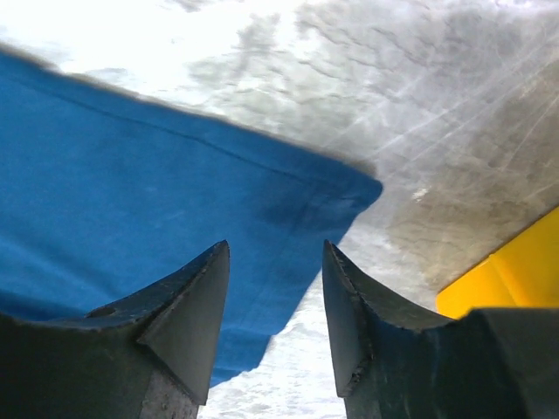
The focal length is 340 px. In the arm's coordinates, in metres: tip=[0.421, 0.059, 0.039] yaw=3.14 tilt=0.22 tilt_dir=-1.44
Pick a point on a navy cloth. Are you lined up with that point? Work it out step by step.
Navy cloth: pixel (120, 187)
Going straight down, the gripper lands at: (277, 214)
Gap right in the picture ~ -0.074 m
Gap up in the picture ~ 0.016 m
Picture right, in the arm's axes = (cos(yaw), sin(yaw)) = (cos(3.14), sin(3.14)) = (-1.000, 0.002)
Picture up, in the arm's axes = (-sin(yaw), cos(yaw)) = (-0.002, -1.000)
Move = gap right * picture right + gap up * picture up = -0.074 * (-1.000, 0.002) + 0.016 * (-0.002, -1.000) = (0.074, -0.016) m
Goal = tip + move = (0.421, 0.059) + (0.074, -0.016) = (0.495, 0.043) m
Length of the move = sqrt(0.074**2 + (-0.016)**2) = 0.076 m
Lined up (within 0.02 m)? 0.076 >= 0.02, so no
